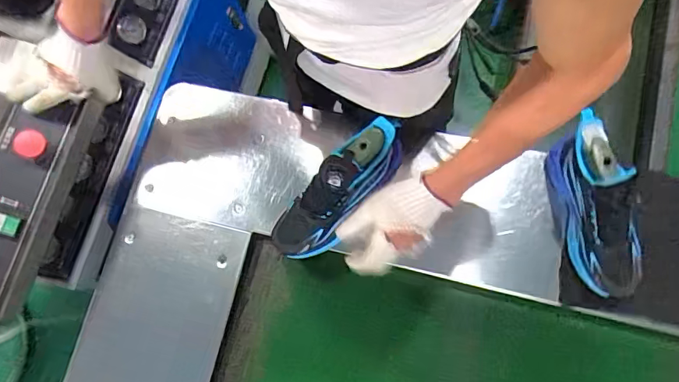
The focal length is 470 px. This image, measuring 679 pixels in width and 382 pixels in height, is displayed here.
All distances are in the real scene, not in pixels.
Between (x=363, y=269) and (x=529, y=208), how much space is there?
12.24 inches

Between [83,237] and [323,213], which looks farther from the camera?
[83,237]

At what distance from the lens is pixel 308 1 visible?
0.478 metres

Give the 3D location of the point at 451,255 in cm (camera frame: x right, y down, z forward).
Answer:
(18.8, 10.8, 78.1)

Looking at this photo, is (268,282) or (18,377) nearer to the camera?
(268,282)

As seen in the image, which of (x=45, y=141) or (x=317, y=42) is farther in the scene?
(x=45, y=141)

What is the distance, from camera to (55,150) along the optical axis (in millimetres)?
713

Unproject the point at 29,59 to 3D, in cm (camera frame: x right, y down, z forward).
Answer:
(-48.6, -20.7, 73.2)

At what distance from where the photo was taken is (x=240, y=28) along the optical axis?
120.3 centimetres

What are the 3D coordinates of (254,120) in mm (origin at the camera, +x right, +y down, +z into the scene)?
(-153, -126, 836)

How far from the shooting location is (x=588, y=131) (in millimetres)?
656

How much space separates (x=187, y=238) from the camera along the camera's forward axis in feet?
2.638

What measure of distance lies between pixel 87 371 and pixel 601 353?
2.671 feet

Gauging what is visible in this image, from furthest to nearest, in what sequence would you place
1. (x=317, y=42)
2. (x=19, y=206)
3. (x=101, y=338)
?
(x=101, y=338)
(x=19, y=206)
(x=317, y=42)

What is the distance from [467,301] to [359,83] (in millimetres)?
394

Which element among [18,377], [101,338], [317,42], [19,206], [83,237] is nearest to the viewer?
[317,42]

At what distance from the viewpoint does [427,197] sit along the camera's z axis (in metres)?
0.590

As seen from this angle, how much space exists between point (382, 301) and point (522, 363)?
0.779 ft

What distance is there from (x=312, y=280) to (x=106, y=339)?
14.08 inches

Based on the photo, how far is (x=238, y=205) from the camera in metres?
0.805

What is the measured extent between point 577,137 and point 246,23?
0.886m

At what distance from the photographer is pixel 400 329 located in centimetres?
74.7

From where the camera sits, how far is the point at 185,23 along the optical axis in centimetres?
100.4
